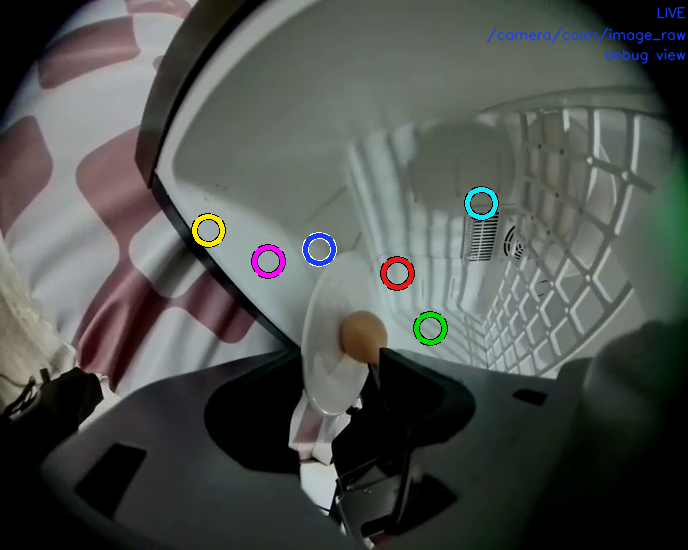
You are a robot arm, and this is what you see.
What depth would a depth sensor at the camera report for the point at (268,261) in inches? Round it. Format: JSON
{"value_in": 3}
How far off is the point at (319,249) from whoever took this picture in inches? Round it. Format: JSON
{"value_in": 5}
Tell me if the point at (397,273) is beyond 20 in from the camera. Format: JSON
{"value": false}
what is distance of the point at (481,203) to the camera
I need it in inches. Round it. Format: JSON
{"value_in": 7}
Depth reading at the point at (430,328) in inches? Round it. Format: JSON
{"value_in": 12}
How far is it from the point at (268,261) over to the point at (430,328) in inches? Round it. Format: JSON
{"value_in": 13}
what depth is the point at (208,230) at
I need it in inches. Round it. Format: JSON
{"value_in": 2}
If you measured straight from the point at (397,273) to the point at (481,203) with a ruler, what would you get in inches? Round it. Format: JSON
{"value_in": 7}
